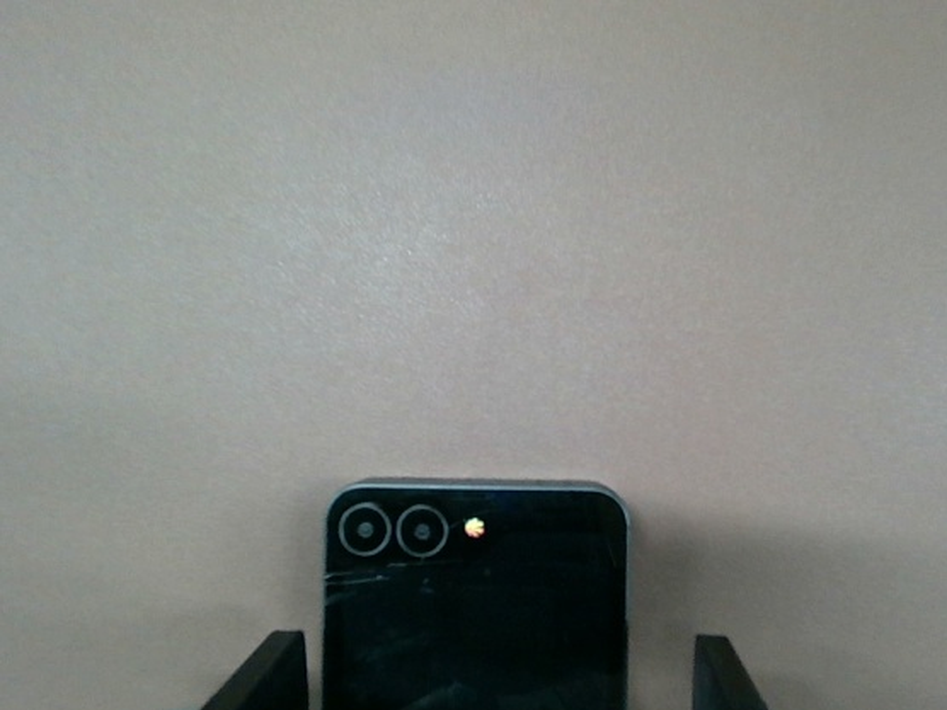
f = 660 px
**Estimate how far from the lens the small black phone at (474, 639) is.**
15.4 centimetres

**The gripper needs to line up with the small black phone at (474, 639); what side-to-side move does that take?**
left 0.7 centimetres

